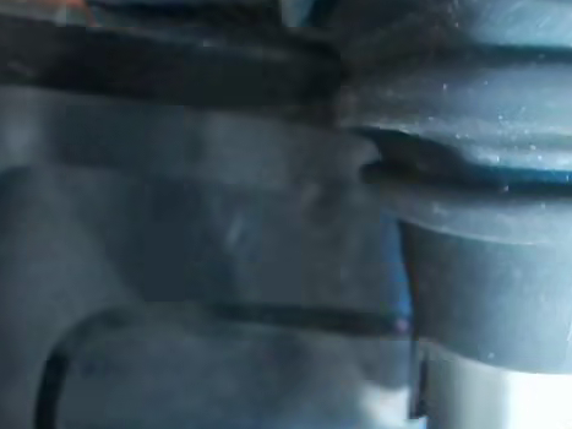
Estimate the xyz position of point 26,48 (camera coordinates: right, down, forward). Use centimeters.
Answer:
(-6.4, -4.1, 9.4)

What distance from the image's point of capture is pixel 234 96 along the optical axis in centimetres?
11.2

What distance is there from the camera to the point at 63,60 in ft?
0.323

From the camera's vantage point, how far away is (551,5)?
4.2 cm

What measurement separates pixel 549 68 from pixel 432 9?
16mm

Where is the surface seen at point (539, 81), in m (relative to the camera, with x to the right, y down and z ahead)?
(0.032, -0.016, 0.050)

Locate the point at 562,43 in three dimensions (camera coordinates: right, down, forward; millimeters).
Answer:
(35, -21, 51)

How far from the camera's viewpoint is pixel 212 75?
98 mm

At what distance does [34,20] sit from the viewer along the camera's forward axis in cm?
7.9

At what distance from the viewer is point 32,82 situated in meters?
0.120

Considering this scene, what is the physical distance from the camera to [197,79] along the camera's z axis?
10.2 centimetres

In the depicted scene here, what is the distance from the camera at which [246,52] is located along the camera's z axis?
0.084m

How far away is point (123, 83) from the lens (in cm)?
11.2
